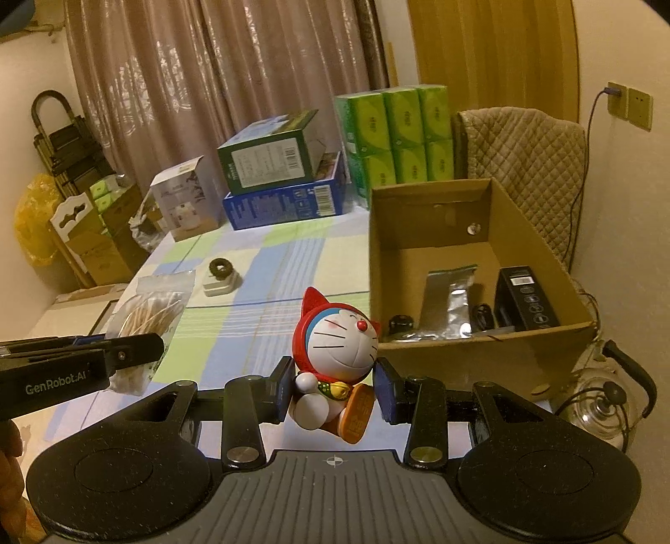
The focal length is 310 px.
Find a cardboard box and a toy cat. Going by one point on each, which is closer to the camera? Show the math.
Cardboard box: pixel (419, 233), depth: about 53.3 cm
Toy cat: pixel (336, 342), depth: about 12.9 cm
Compare the depths: 12.9 < 53.3
Closer: toy cat
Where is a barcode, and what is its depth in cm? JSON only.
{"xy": [322, 193], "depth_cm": 66.9}
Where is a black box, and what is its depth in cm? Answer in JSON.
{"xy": [522, 303], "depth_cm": 30.5}
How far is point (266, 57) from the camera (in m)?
1.228
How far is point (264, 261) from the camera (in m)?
0.623
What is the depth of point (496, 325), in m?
0.387
